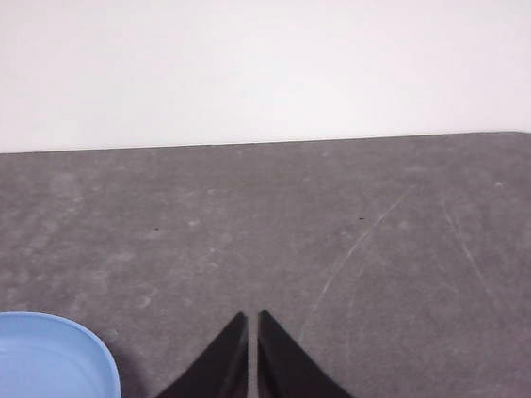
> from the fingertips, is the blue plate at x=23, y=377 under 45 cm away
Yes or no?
Yes
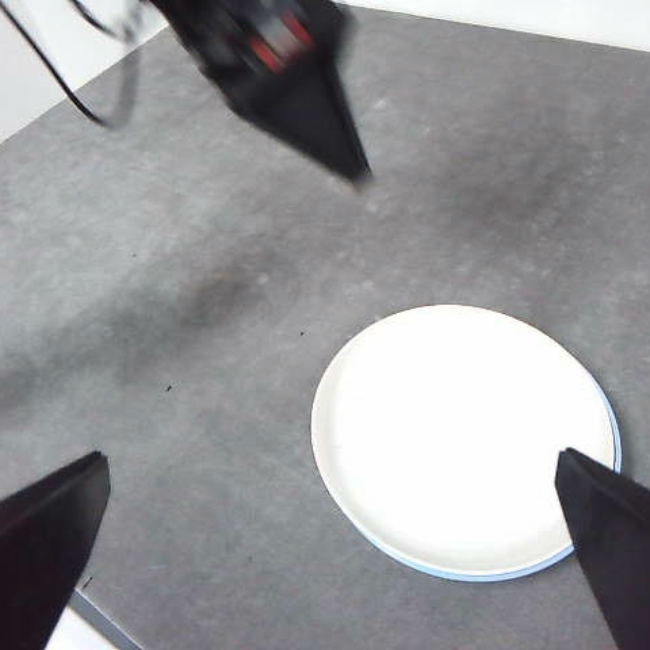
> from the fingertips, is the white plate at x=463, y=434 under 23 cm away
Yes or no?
No
